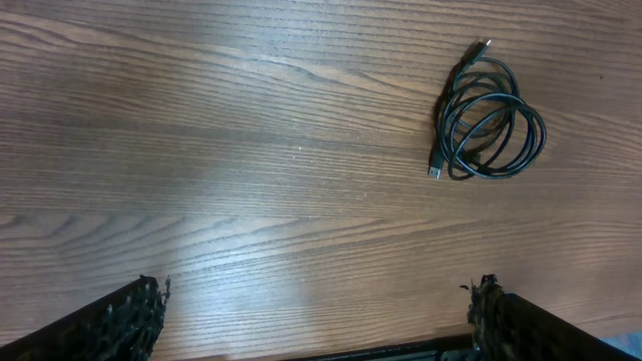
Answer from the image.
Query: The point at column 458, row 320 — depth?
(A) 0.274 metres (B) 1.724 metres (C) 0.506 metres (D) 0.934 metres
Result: (C)
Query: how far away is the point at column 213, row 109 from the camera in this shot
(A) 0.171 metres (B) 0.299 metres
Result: (B)
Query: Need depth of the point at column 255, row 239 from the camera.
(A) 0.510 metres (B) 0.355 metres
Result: (B)
